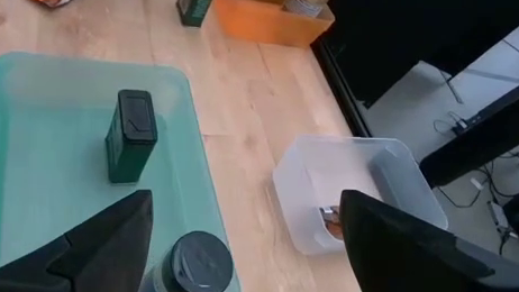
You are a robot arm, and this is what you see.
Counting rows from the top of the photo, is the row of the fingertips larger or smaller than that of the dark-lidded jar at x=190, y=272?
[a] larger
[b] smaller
b
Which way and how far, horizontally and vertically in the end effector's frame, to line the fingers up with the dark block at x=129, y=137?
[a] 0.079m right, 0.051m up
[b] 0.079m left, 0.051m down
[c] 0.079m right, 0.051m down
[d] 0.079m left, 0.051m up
b
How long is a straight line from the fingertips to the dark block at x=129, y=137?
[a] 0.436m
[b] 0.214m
b
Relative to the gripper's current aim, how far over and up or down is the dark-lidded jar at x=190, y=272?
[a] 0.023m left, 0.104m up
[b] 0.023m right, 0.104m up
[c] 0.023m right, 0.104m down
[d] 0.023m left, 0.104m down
d
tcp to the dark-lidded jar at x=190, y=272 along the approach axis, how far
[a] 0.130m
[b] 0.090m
b
